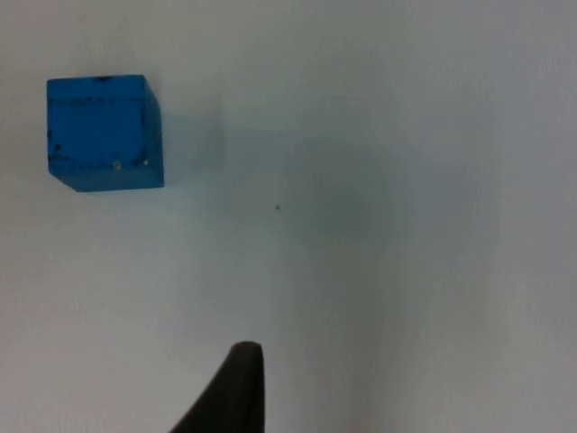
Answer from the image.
From the camera, how far is the block at (104, 133) (inches)?
Answer: about 11.2 inches
The block at (104, 133) less wide than 1 inch? Return a boolean.
Answer: false
